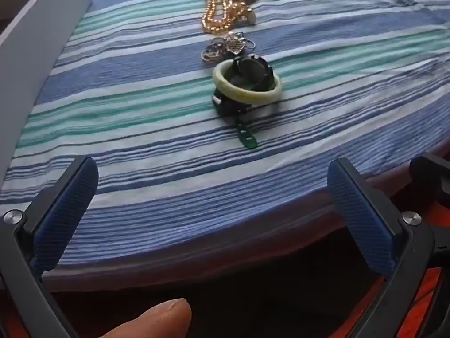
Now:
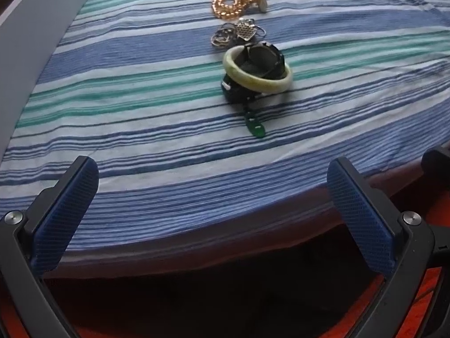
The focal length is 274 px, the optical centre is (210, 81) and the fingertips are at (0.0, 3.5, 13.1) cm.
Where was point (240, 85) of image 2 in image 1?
[230, 98]
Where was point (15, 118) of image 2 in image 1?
[15, 139]
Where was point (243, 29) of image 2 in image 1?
[232, 43]
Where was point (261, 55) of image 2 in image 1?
[250, 67]
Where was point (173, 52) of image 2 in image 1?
[166, 68]
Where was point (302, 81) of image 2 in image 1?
[292, 91]
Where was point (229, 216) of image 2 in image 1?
[224, 226]
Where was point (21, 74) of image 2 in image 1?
[19, 95]
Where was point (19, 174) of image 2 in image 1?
[21, 193]
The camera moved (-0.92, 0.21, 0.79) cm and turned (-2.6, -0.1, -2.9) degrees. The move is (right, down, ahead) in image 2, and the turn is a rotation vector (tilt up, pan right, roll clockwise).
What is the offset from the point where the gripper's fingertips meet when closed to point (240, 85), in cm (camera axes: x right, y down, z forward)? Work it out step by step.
Match in image 1: (230, 98)
Lens distortion: small
Without the rotation = (230, 98) rotated by (2.6, 0.1, 2.9) degrees = (230, 87)
Shift in x = 230 - 240 = -10 px
Pixels from centre = 230 - 210 = 20 px
Depth = (focal length * move right - pixels from centre * move ahead) / shift = (274 * (-0.92) - 20 * 0.79) / (-10) = (-252.08 - 15.8) / (-10) = -267.88 / (-10) = 26.8 cm
Right of the camera = (x - centre x) * depth / focal length = (240 - 210) * 26.8 / 274 = 2.9 cm
Down from the camera = (y - centre y) * depth / focal length = (85 - 81) * 26.8 / 274 = 0.4 cm
Offset = (right, down, depth) - fingertips = (2.9, 0.4, 26.8) - (0.0, 3.5, 13.1) = (2.9, -3.1, 13.7) cm
Would closing now pinch that exact spot? no
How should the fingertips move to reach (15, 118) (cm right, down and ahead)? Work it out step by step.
Match in image 1: (15, 139)
Lens distortion: too large to triangulate
Depth by eye ~ 25.7 cm
Right of the camera ~ -22.8 cm
Down from the camera ~ 4.3 cm
Offset = (right, down, depth) - fingertips = (-22.8, 4.3, 25.7) - (0.0, 3.5, 13.1) = (-22.8, 0.8, 12.6) cm
Would closing now pinch that exact spot? no
